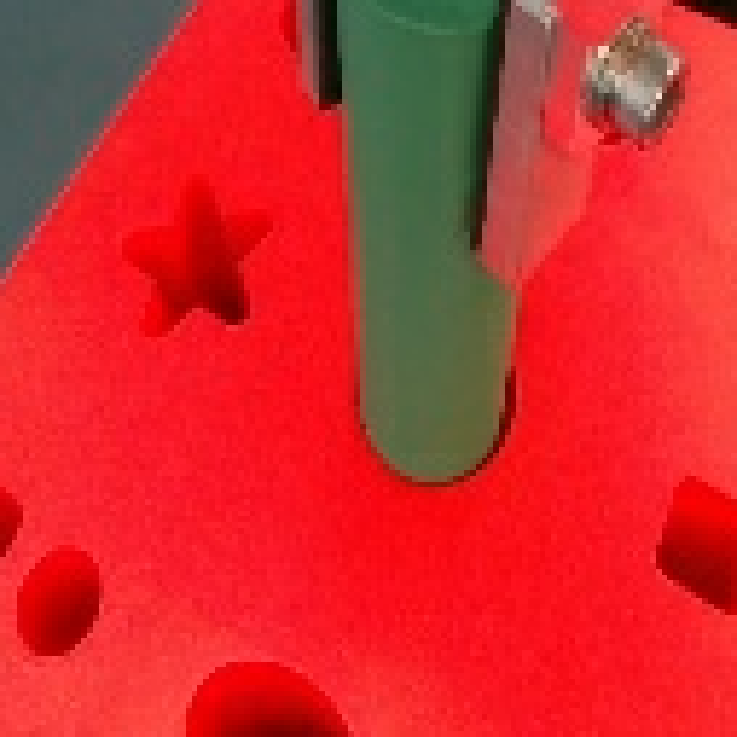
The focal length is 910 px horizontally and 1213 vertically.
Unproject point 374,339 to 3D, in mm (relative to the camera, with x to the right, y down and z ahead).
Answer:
(1, -4, 169)

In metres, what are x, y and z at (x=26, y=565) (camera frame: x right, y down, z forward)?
(-0.073, 0.031, 0.195)

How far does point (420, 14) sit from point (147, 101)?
0.146 metres

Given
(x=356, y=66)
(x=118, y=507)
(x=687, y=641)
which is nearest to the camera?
(x=356, y=66)

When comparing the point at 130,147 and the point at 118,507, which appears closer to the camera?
the point at 118,507

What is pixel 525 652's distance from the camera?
7.05 inches

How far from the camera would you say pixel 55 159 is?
0.308 metres

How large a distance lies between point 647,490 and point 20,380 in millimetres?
143

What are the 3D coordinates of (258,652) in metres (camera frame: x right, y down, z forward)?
(-0.022, 0.042, 0.184)

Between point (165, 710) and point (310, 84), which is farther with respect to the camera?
point (165, 710)

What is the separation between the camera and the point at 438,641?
0.181 metres

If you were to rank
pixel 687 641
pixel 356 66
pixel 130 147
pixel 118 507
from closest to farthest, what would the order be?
pixel 356 66
pixel 687 641
pixel 118 507
pixel 130 147

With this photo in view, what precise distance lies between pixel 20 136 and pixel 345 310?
0.160m

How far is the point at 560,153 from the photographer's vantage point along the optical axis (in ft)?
0.399

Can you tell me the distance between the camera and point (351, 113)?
138mm

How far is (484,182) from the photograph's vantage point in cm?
13.8

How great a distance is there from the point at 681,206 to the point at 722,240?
0.038 ft

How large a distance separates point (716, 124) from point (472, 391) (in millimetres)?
99

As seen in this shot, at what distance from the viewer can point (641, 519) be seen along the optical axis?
0.616 ft

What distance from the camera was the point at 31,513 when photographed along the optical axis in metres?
0.200

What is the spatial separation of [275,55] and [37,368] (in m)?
0.090

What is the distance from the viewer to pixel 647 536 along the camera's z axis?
0.611 ft

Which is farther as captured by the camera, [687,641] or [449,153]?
[687,641]
